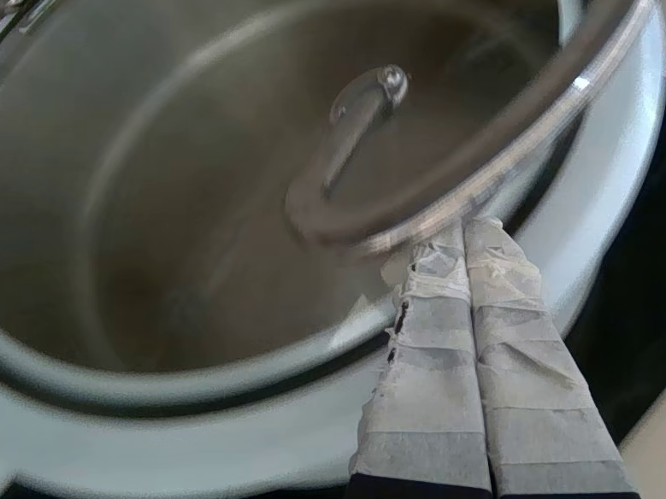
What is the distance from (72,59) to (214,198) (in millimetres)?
115

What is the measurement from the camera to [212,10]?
15.31 inches

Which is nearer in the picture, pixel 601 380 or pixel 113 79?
pixel 601 380

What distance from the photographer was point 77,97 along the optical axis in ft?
1.221

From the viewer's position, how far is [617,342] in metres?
0.271

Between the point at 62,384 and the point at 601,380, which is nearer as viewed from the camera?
the point at 62,384

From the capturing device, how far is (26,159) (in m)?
0.343

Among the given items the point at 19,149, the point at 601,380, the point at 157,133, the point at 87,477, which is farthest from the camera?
the point at 157,133

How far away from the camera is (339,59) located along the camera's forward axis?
369 mm

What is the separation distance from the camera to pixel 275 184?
0.375 meters

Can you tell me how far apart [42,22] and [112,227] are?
0.125 m

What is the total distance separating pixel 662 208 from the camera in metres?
0.298

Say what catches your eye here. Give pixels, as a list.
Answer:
- steel bar (502,138)

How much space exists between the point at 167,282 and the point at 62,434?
0.169m

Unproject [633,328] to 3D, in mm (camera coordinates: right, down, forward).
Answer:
(157, 41, 272)

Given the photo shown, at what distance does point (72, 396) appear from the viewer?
19.9 centimetres

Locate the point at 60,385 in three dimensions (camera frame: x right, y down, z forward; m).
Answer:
(-0.092, 0.047, 0.204)

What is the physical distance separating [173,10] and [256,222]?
149 mm
